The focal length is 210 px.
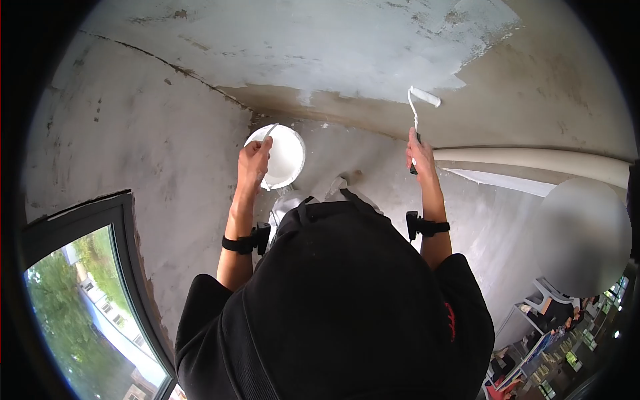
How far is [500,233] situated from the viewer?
162.3 cm

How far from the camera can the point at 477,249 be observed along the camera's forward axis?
1.652m

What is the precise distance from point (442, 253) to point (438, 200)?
0.125 m

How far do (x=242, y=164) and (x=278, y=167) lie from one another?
0.298m

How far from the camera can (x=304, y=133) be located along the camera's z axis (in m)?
1.416

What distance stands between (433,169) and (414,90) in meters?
0.281

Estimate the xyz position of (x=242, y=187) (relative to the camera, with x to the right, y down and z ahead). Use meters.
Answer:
(-0.170, -0.046, 0.363)

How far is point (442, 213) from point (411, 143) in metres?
0.182

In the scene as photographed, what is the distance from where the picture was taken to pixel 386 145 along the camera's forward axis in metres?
1.413

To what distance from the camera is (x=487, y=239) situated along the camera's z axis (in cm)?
163.7

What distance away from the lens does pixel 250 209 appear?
0.380m

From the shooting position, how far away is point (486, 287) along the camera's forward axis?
183.6cm

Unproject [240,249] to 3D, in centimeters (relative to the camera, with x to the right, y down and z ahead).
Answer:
(-17.7, 7.3, 36.6)

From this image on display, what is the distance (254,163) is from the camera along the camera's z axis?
368 mm

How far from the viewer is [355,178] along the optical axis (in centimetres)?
146.7

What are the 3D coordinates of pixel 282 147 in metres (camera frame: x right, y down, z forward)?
(-0.161, -0.213, 0.648)

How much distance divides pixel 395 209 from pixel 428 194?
1.150 m
